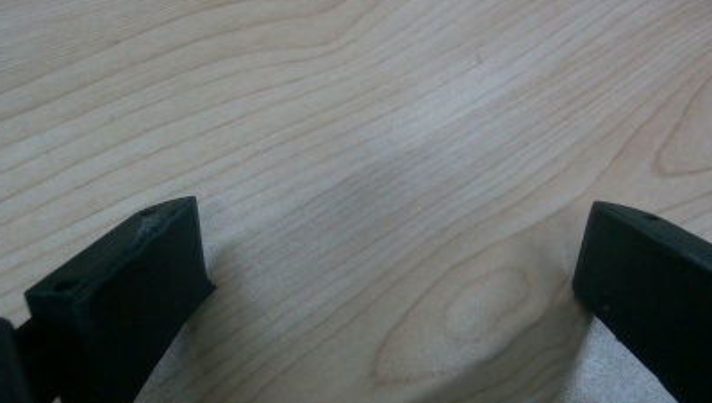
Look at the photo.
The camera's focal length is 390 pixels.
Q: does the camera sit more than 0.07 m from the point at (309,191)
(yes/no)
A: Yes
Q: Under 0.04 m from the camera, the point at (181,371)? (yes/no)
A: No
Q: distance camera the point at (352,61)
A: 0.124 m
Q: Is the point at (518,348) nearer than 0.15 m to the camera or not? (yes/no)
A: Yes
